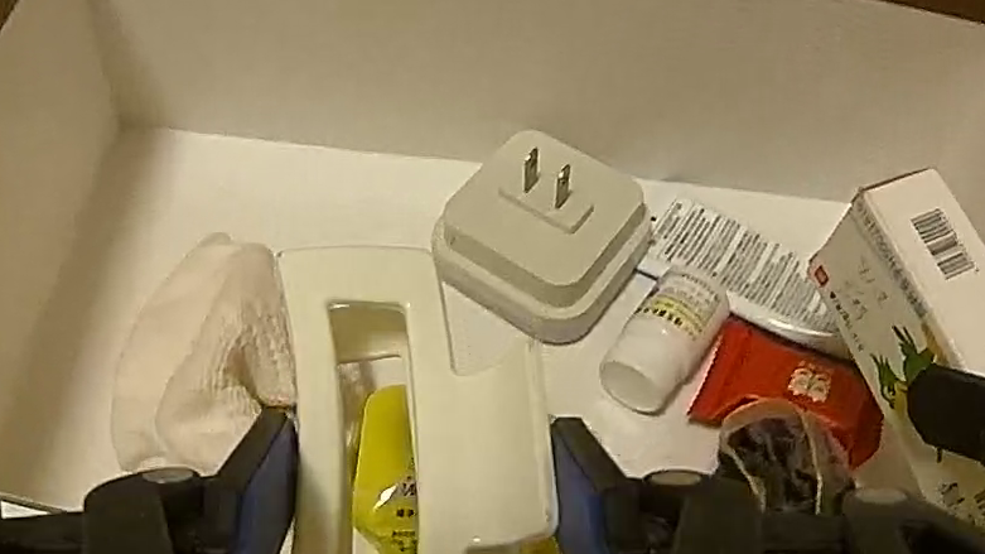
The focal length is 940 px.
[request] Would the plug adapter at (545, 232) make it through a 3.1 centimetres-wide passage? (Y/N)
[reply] N
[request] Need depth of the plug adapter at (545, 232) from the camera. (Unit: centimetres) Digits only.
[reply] 31.5
